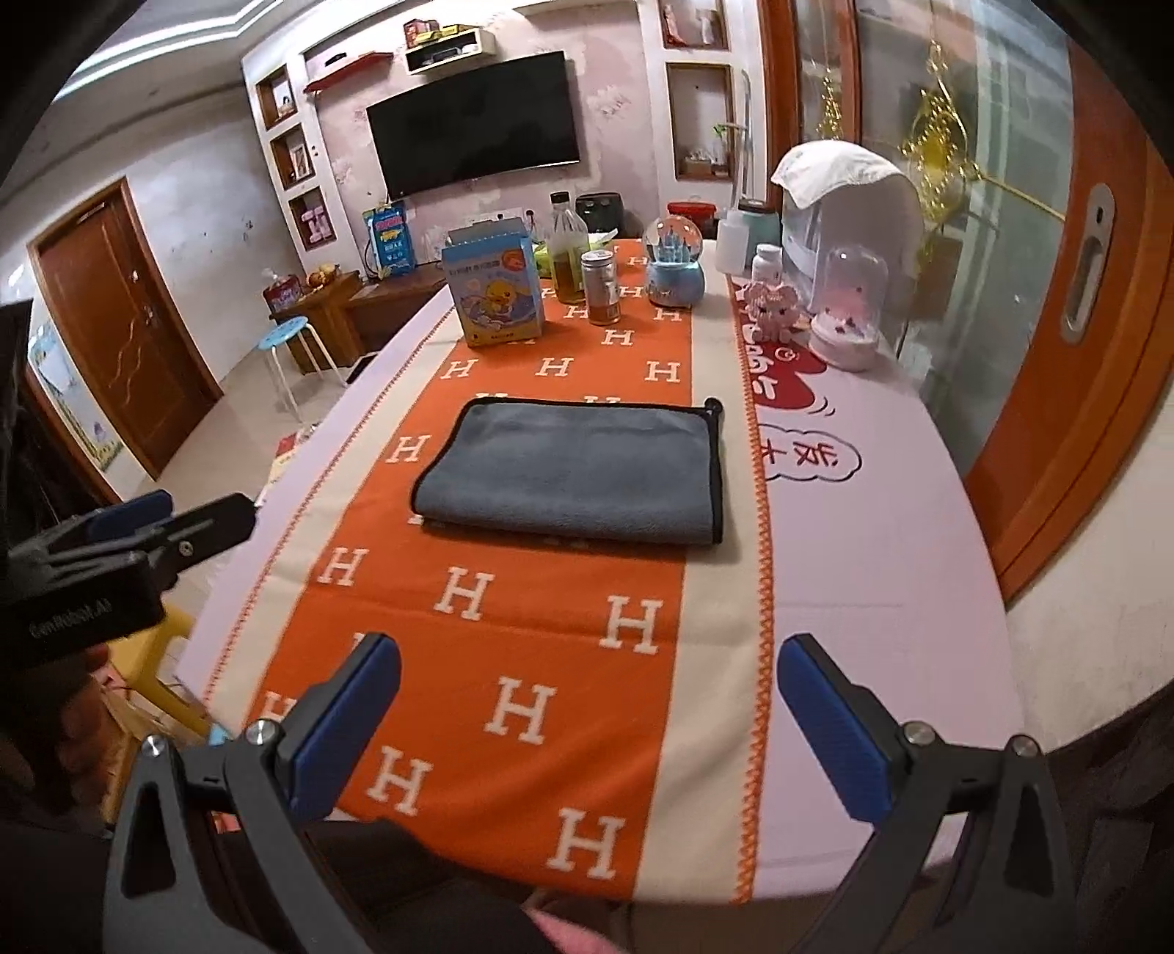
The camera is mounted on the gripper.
Let me know the depth of the grey towel. Give it in cm. Answer in a sentence. From the lens, the grey towel is about 45.4cm away.
Estimate the real-world distance between the bottle located at (569, 240) and the grey towel located at (556, 468). Give it in cm. Answer in a sentence. A string stretched from the bottle located at (569, 240) to the grey towel located at (556, 468) would measure 45.4cm.
From the camera's point of view, is the bottle located at (569, 240) or the blue stool farther away? Answer in a sentence. Of the blue stool and the bottle located at (569, 240), the more remote from the camera is the blue stool.
I'm curious how long the grey towel is. Give it in cm. Answer in a sentence. At its longest, the grey towel measures roughly 30.3cm.
